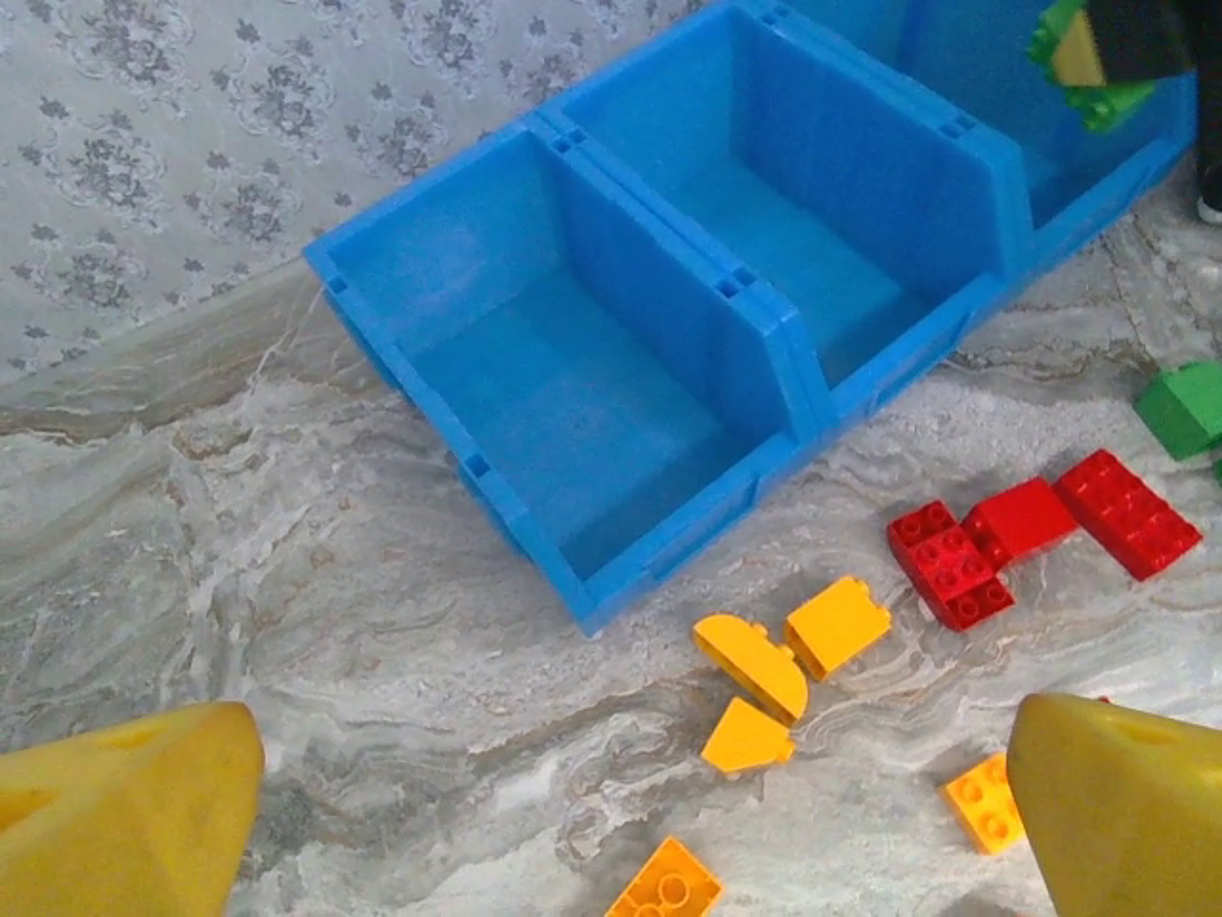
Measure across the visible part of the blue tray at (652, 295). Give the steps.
True size: about 24.7 cm
Edges: (645, 46), (904, 385)
Size in the image = sqrt((904 - 645)^2 + (385 - 46)^2) = 427 px
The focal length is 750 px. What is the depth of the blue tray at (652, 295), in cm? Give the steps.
Distance = focal length * true size / size in the image = 750 * 24.7 / 427 = 43.4 cm
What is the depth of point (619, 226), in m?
0.397
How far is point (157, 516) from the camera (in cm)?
46.1
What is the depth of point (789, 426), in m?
0.371
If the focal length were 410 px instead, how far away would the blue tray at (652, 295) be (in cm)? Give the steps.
Distance = focal length * true size / size in the image = 410 * 24.7 / 427 = 23.7 cm
